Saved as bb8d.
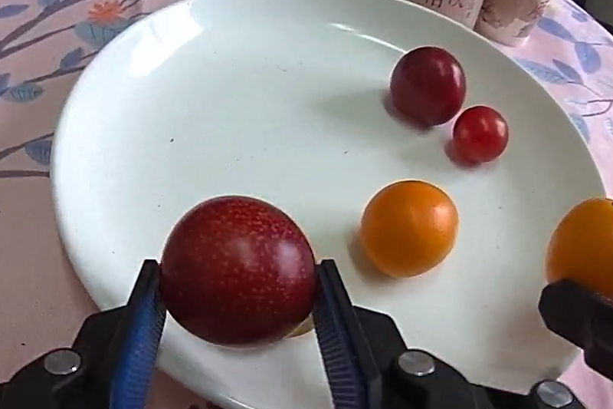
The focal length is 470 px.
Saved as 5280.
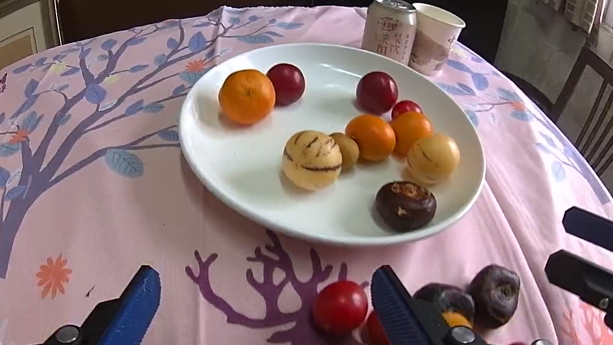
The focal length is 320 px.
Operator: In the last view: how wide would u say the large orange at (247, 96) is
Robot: 49 mm
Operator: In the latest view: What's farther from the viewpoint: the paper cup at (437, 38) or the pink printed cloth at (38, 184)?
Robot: The paper cup
